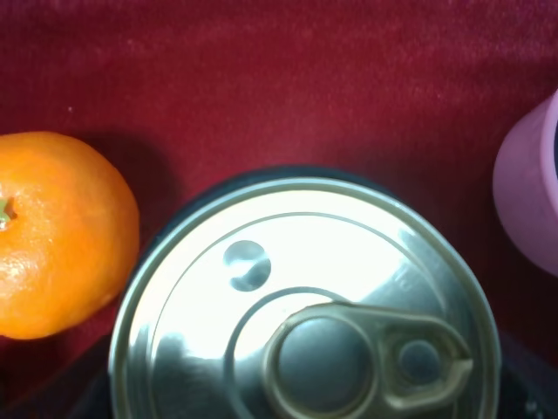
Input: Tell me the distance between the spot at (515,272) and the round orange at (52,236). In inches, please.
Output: 7.1 in
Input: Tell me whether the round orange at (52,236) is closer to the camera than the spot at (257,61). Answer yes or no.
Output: Yes
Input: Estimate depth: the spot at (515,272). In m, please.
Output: 0.224 m
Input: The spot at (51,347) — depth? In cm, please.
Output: 21.7 cm
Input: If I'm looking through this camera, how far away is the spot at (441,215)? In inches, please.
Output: 8.9 in
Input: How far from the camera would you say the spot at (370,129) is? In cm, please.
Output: 23.2 cm
